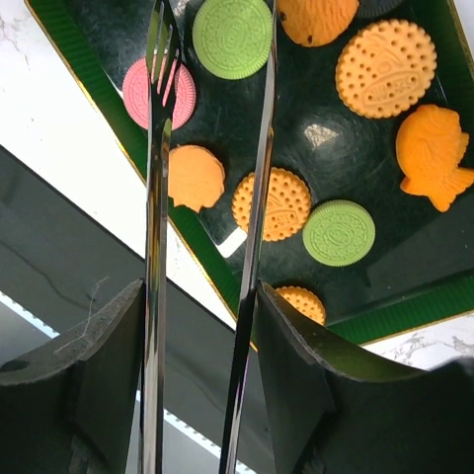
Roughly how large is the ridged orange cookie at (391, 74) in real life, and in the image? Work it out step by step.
Real size ≈ 4.7 cm
Endpoints: (354, 37), (417, 100)
Size in the image = √((417 − 354)² + (100 − 37)²) = 89 px
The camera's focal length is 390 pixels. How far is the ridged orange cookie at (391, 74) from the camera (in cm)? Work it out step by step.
Depth = focal length × real size / size in the image = 390 × 4.7 / 89 = 20.6 cm
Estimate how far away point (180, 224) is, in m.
0.254
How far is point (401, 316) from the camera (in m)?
0.260
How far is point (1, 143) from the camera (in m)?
0.276
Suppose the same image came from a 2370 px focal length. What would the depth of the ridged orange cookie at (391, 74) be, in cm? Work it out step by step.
Depth = focal length × real size / size in the image = 2370 × 4.7 / 89 = 125.2 cm
